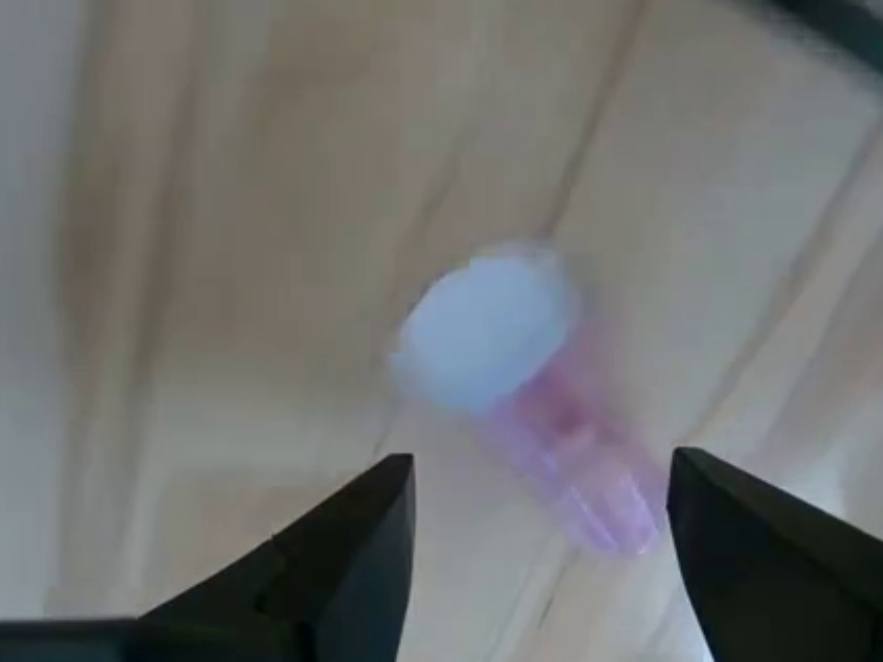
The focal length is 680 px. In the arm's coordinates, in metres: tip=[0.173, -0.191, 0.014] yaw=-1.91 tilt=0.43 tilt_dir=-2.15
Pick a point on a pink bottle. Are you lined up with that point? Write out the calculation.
Pink bottle: at (522, 393)
Going straight down, the gripper lands at: (487, 414)
Error right in the picture ≈ 0.007 m
Error up in the picture ≈ 0.004 m
Picture right, in the arm's axes = (cos(yaw), sin(yaw)) = (cos(-1.91), sin(-1.91)) = (-0.333, -0.943)
Picture up, in the arm's axes = (-sin(yaw), cos(yaw)) = (0.943, -0.333)
Move = error right * picture right + error up * picture up = 0.007 * (-0.333, -0.943) + 0.004 * (0.943, -0.333) = (0.001, -0.008) m
Goal = tip + move = (0.173, -0.191) + (0.001, -0.008) = (0.174, -0.199) m
Distance to move = sqrt(0.001^2 + (-0.008)^2) = 0.008 m
Lined up (within 0.02 m)? 0.008 < 0.02, so yes
